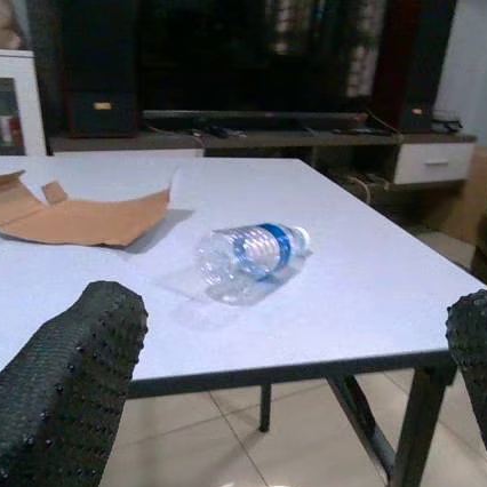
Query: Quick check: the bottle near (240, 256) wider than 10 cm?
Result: no
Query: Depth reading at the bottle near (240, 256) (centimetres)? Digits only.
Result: 43.9
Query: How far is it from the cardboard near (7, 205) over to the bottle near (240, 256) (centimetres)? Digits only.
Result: 28.9
